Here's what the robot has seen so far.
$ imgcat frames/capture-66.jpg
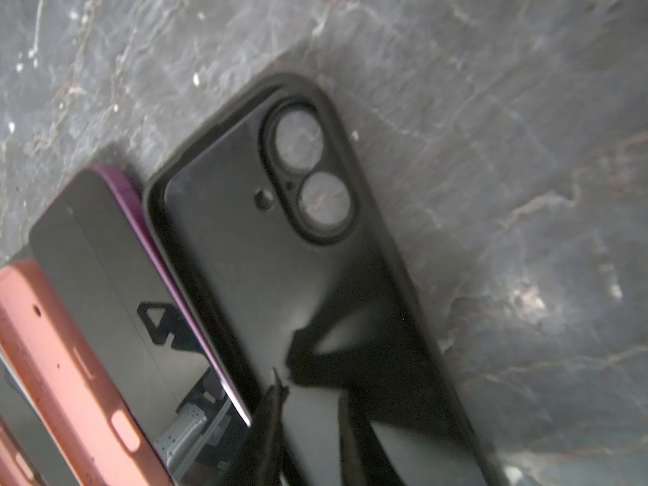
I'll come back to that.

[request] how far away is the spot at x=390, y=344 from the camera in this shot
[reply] 3.4 inches
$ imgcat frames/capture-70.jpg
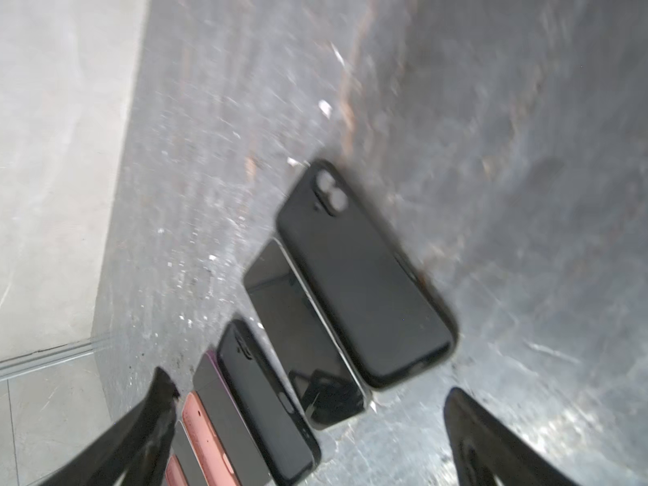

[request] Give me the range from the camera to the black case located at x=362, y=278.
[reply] 7.7 inches
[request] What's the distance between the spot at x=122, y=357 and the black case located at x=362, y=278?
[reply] 25.5 inches
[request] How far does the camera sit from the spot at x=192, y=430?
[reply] 14.6 inches
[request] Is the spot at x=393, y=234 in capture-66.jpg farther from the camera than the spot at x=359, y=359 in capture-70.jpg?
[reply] no
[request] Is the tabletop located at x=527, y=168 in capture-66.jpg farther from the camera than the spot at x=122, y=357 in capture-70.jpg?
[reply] no
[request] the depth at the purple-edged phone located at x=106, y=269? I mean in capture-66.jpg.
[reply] 4.2 inches
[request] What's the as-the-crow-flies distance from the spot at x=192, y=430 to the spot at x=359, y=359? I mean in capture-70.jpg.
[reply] 12.5 inches
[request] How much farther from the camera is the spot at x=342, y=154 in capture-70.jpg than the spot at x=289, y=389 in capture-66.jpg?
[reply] 3.7 inches
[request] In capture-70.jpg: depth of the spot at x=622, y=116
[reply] 4.6 inches
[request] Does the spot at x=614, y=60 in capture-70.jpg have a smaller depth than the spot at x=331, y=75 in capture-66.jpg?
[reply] no
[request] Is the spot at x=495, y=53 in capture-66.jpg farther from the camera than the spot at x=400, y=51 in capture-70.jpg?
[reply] no
